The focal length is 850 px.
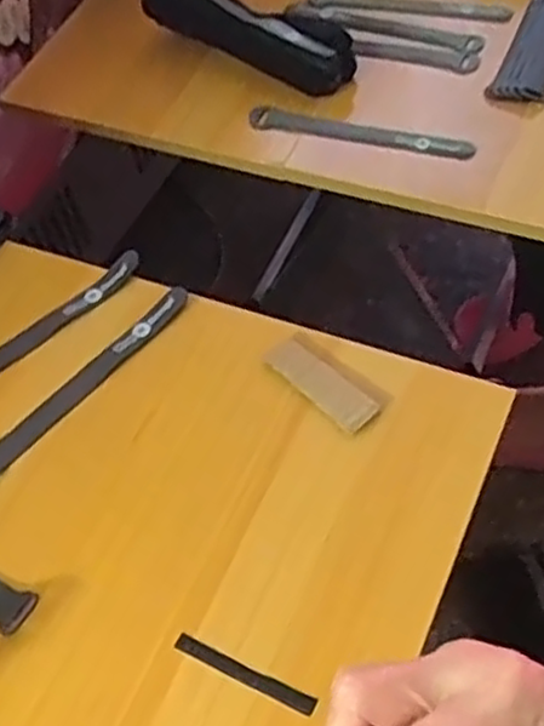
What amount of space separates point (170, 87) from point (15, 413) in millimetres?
371

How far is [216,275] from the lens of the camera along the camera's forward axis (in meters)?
1.476

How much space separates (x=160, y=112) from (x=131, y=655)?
501 mm

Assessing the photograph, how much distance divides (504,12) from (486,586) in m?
0.613

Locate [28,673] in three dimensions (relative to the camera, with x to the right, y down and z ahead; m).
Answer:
(-0.136, 0.173, 0.464)

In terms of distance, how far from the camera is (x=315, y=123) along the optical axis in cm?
76.6

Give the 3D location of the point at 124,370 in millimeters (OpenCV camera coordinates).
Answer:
(-100, 6, 578)

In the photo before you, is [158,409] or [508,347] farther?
[508,347]

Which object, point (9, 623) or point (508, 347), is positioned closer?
point (9, 623)

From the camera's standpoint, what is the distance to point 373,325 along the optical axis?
1493 millimetres

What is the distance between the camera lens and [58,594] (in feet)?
1.599

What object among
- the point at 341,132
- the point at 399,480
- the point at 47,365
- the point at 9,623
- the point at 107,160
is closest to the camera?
the point at 9,623

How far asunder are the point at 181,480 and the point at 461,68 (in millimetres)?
505

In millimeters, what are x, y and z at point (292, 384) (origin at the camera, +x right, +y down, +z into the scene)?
(14, 15, 562)

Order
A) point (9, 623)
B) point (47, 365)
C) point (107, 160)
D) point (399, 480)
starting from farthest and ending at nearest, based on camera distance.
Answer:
point (107, 160) > point (47, 365) > point (399, 480) > point (9, 623)

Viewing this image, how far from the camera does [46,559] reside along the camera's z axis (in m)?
0.498

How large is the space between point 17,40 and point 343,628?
2.266ft

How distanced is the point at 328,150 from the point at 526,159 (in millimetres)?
184

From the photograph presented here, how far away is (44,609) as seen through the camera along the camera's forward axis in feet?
1.585

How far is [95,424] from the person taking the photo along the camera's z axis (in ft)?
1.800

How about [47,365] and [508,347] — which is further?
[508,347]

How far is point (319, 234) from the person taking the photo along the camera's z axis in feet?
4.482

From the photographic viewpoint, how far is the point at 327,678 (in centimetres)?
48.1
